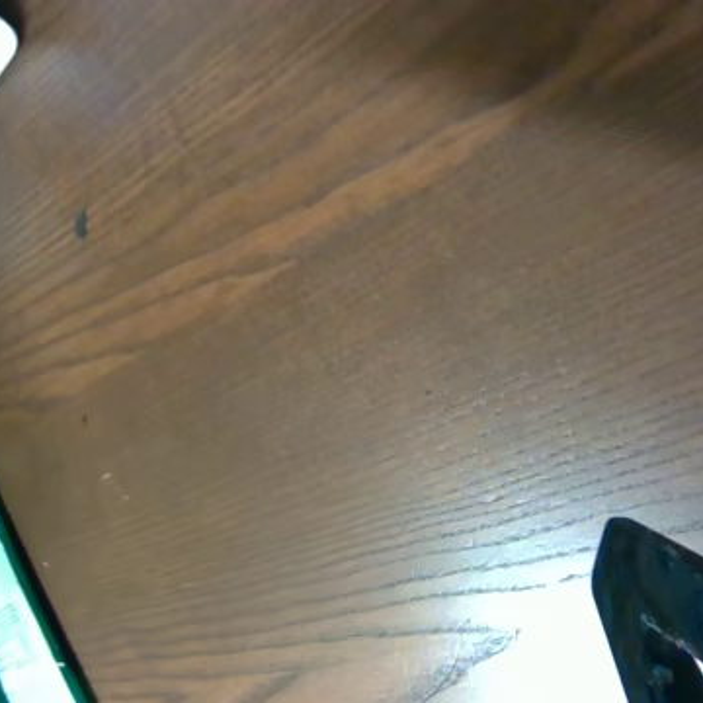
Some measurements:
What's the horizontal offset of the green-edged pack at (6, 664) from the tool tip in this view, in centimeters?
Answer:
My estimate is 16.4 cm to the left.
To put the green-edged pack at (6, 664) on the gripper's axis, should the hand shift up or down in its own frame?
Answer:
Shift down.
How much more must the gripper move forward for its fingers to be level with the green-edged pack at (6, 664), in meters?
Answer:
Roughly 0.207 m.
